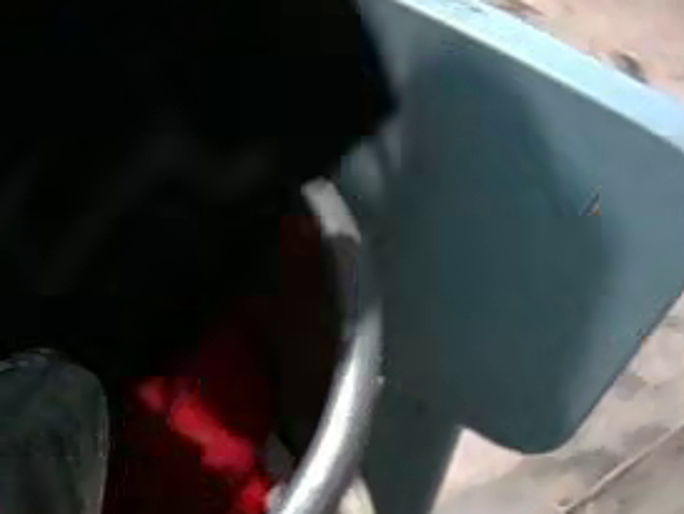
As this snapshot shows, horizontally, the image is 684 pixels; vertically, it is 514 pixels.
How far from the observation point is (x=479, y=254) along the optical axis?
43.3 cm

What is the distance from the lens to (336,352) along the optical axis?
0.363m

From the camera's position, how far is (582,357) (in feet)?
1.390

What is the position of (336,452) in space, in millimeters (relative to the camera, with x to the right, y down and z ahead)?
(-2, 62, 318)

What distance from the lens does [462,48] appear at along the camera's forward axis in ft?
1.298

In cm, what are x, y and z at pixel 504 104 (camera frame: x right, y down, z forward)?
(6.3, -5.8, 39.4)

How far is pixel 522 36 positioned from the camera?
1.301ft

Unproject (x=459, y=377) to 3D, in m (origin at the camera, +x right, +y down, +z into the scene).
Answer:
(0.055, 0.057, 0.473)

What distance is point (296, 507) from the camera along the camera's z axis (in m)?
0.301

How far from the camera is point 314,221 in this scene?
1.324ft

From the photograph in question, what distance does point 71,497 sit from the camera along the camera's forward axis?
0.092 m

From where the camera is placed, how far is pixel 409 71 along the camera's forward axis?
414 mm
